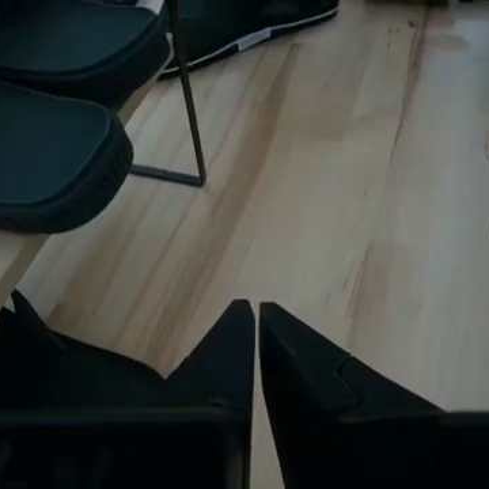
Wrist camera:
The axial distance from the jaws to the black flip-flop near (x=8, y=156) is 5 inches.
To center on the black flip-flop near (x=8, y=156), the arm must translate left.
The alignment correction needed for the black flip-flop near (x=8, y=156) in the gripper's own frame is 4 inches left and 1 inch up.
